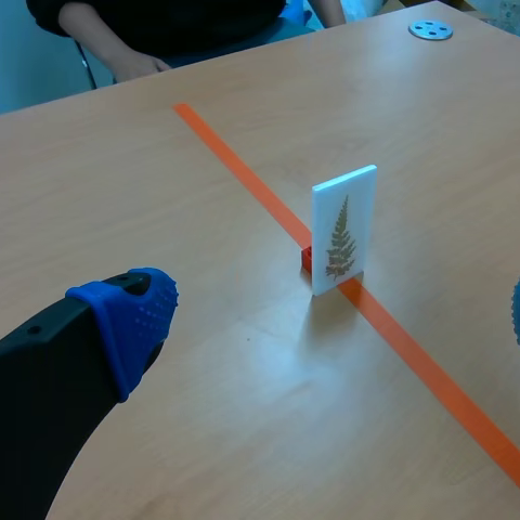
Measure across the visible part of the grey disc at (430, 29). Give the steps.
True span ≈ 7.8 cm
Opposite edges: (408, 29), (452, 29)
Span in the image = 452 - 408 = 44 px
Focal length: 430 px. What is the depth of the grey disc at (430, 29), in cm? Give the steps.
Depth = focal length · true span / span in the image = 430 · 7.8 / 44 = 76.2 cm
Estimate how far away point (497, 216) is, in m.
0.449
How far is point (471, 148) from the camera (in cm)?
52.4
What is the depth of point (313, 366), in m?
0.331
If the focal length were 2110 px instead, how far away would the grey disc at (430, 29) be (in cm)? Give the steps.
Depth = focal length · true span / span in the image = 2110 · 7.8 / 44 = 374.0 cm
